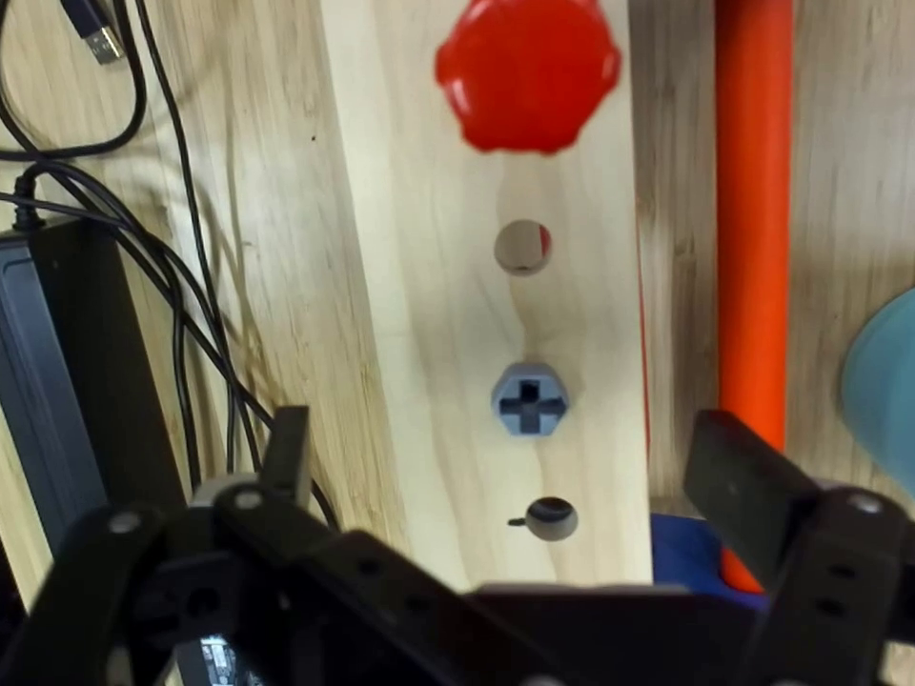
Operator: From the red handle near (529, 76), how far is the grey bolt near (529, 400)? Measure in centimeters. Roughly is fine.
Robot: 11
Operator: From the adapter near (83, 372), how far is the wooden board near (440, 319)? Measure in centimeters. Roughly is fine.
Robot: 18
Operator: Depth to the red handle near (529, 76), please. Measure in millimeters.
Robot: 91
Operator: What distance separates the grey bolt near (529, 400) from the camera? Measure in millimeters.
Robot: 185
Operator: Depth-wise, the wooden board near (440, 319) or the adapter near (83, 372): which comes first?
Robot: wooden board
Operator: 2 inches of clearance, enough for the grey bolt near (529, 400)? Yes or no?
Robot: Yes
